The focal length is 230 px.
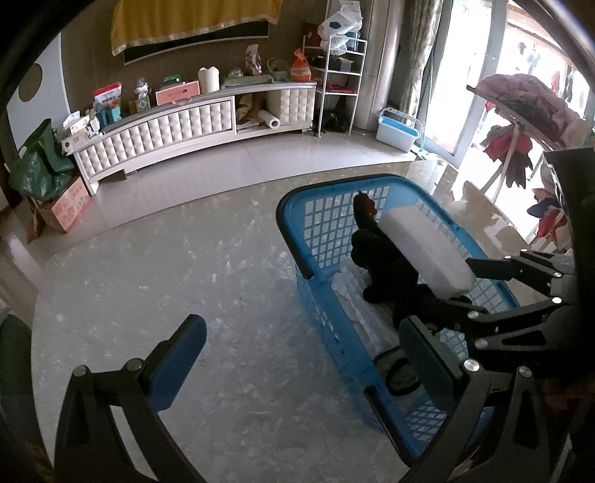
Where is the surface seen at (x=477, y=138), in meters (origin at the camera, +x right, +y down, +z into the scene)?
(1.326, -0.829, 1.162)

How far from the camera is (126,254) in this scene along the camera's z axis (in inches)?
12.02

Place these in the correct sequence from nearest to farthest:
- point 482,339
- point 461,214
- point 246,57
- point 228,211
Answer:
point 482,339 < point 228,211 < point 461,214 < point 246,57

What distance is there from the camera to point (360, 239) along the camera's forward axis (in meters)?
0.206

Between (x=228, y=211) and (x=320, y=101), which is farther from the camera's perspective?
(x=320, y=101)

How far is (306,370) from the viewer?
9.15 inches

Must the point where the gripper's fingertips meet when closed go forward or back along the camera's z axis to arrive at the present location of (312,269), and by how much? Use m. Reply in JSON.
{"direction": "forward", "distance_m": 0.040}

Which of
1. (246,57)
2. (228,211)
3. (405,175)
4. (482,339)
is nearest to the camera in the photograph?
(482,339)

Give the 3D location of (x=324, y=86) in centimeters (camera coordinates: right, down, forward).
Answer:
(15.9, -107.5, 122.8)

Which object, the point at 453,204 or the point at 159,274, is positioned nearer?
the point at 159,274

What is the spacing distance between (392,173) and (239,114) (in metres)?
1.266

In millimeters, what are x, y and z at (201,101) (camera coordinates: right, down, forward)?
(-566, -848, 1022)

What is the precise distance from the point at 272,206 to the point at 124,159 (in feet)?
4.234

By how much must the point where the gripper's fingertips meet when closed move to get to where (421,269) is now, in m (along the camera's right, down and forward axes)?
(0.096, -0.018, 0.030)

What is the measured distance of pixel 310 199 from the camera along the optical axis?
219mm

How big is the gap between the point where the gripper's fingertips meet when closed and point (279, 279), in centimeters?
17.8

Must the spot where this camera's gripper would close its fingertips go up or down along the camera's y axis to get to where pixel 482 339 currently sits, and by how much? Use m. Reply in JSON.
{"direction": "down", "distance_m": 0.023}

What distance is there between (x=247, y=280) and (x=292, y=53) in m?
1.714

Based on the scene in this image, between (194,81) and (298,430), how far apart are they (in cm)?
144.9

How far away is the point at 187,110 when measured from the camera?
40.23 inches

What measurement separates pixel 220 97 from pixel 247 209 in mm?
1129

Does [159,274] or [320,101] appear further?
[320,101]

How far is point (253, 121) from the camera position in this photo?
137.7 centimetres

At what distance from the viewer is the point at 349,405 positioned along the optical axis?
8.14 inches

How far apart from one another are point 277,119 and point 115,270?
1428 millimetres

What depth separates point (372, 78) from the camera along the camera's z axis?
1.279 meters

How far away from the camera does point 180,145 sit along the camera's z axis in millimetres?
1156
